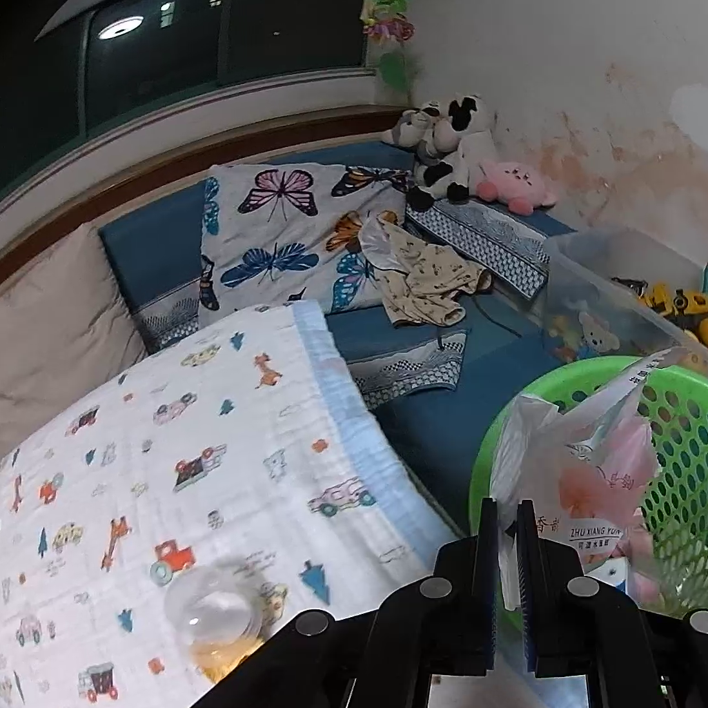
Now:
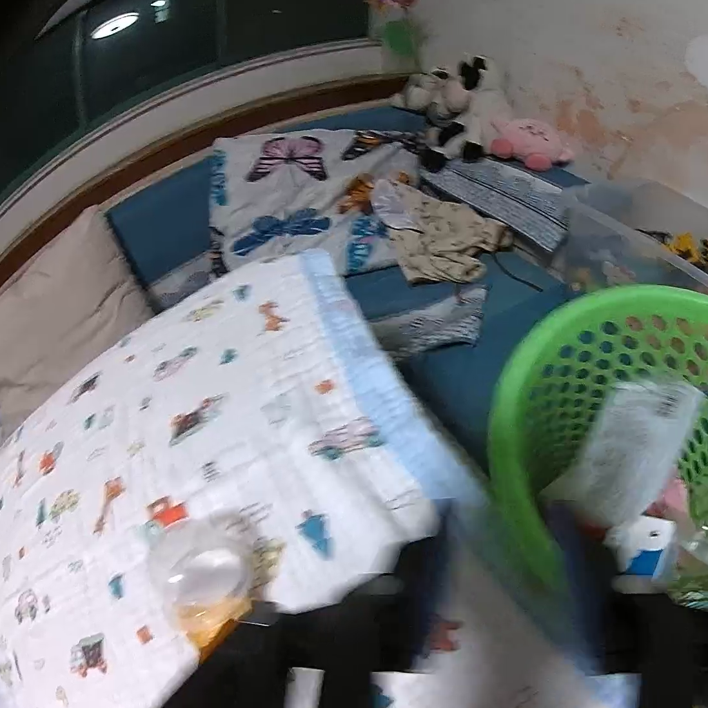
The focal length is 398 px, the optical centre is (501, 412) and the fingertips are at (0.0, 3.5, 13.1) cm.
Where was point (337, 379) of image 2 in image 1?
[332, 438]
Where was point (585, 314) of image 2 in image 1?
[561, 384]
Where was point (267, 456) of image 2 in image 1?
[269, 508]
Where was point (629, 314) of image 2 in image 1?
[599, 383]
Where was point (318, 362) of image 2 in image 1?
[314, 420]
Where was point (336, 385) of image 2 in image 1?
[331, 445]
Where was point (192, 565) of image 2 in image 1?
[204, 605]
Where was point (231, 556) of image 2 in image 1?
[241, 599]
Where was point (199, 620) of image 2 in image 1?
[213, 657]
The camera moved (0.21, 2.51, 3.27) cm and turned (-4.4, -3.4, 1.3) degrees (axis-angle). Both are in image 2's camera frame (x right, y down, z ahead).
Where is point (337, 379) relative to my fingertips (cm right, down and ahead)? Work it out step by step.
In image 1: (332, 438)
Lens distortion: too large to triangulate
Depth: about 27.1 cm
Right of the camera: about -11.9 cm
Down from the camera: about -2.4 cm
Offset = (right, down, depth) - fingertips = (-11.9, -2.4, 27.1) - (0.0, 3.5, 13.1) = (-11.9, -5.9, 14.0) cm
Is that point where the fingertips would close? no
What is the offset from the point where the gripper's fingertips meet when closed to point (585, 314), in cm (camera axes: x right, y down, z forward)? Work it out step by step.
In image 1: (561, 384)
Lens distortion: too large to triangulate
Depth: about 27.6 cm
Right of the camera: about 6.1 cm
Down from the camera: about -7.0 cm
Offset = (right, down, depth) - fingertips = (6.1, -7.0, 27.6) - (0.0, 3.5, 13.1) = (6.1, -10.5, 14.5) cm
Is that point where the fingertips would close? no
